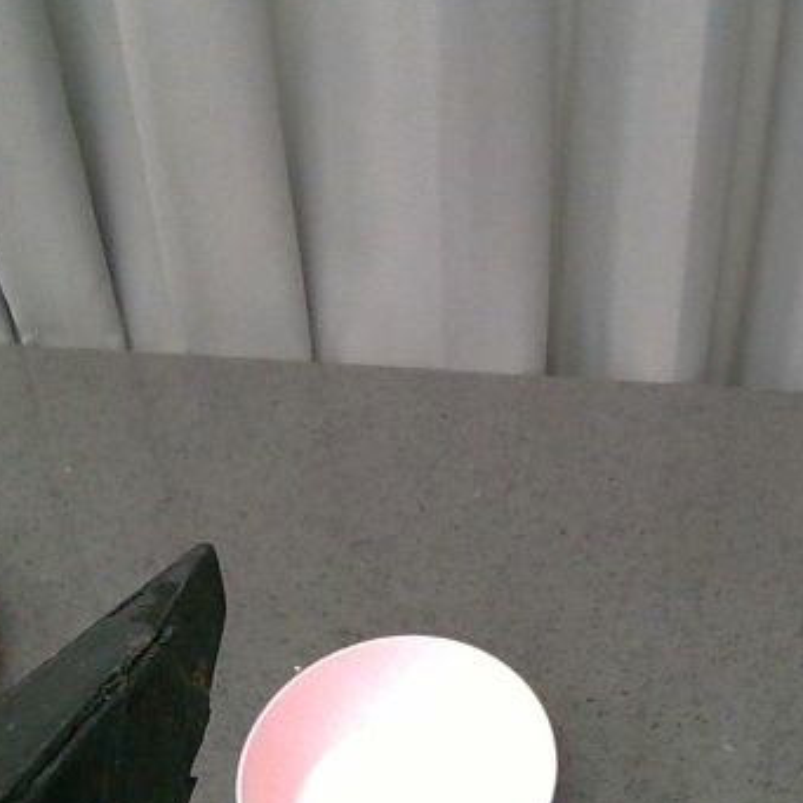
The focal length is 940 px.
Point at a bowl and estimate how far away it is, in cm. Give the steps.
Pixel: (399, 768)
Endpoints: (239, 773), (554, 773)
Apparent span = 554 - 239 = 315 px
Actual span ≈ 12.4 cm
Depth = focal length * actual span / apparent span = 940 * 12.4 / 315 = 37.0 cm
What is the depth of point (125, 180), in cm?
64.4
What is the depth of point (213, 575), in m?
0.098
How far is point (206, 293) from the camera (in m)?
0.674
